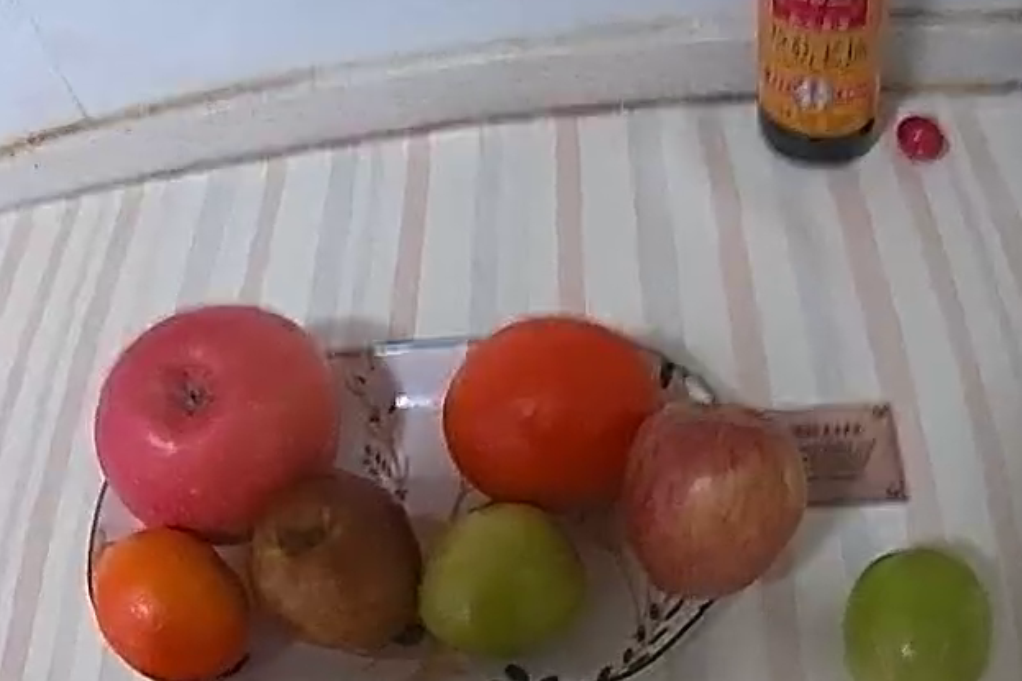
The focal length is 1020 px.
Considering only the image's vertical axis, to reach the small orange at pixel <171, 604>, which way does the smaller red apple at pixel <712, 499> need to move? down
What horizontal direction, left or right, takes the small orange at pixel <171, 604> to the green apple at pixel <917, 630> in this picture? right
What camera-frame translation would place the green apple at pixel <917, 630> exactly where the brown pear at pixel <333, 557> is (left/right, up/down, forward/back)? (Unit: millimeters) left: 201 millimeters, up: 24 millimeters and forward: 30 millimeters
Quick one: in the image, is the big orange at pixel <550, 411> right of the small orange at pixel <171, 604> or left of it? right
Does the smaller red apple at pixel <712, 499> measure less than 40 millimeters in width? (Y/N) N
Which horizontal direction must the large red apple at pixel <214, 415> itself travel to be centred in the picture? right
